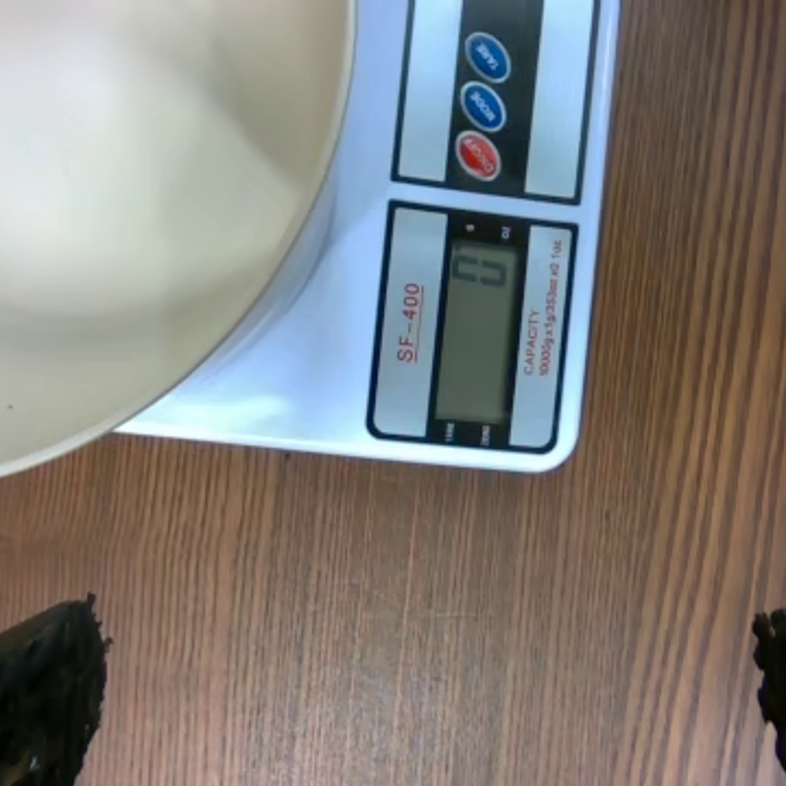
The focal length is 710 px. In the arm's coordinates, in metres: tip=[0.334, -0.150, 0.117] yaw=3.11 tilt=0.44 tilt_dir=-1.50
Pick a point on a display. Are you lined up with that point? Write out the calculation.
Display: pixel (474, 363)
Spot straight below the gripper: (466, 496)
Gap right in the picture ≈ 0.003 m
Gap up in the picture ≈ 0.042 m
Picture right, in the arm's axes = (cos(yaw), sin(yaw)) = (cos(3.11), sin(3.11)) = (-1.000, 0.032)
Picture up, in the arm's axes = (-sin(yaw), cos(yaw)) = (-0.032, -1.000)
Move = gap right · picture right + gap up · picture up = 0.003 · (-1.000, 0.032) + 0.042 · (-0.032, -1.000) = (-0.004, -0.042) m
Goal = tip + move = (0.334, -0.150) + (-0.004, -0.042) = (0.330, -0.192) m
Length of the move = √((-0.004)² + (-0.042)²) = 0.042 m
Lined up (within 0.02 m)? 0.042 ≥ 0.02, so no
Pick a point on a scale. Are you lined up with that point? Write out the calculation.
Scale: pixel (420, 359)
Spot straight below the gripper: (466, 496)
Gap right in the picture ≈ -0.013 m
Gap up in the picture ≈ 0.043 m
Picture right, in the arm's axes = (cos(yaw), sin(yaw)) = (cos(3.11), sin(3.11)) = (-1.000, 0.032)
Picture up, in the arm's axes = (-sin(yaw), cos(yaw)) = (-0.032, -1.000)
Move = gap right · picture right + gap up · picture up = -0.013 · (-1.000, 0.032) + 0.043 · (-0.032, -1.000) = (0.012, -0.043) m
Goal = tip + move = (0.334, -0.150) + (0.012, -0.043) = (0.346, -0.193) m
Length of the move = √(0.012² + (-0.043)²) = 0.045 m
Lined up (within 0.02 m)? 0.045 ≥ 0.02, so no
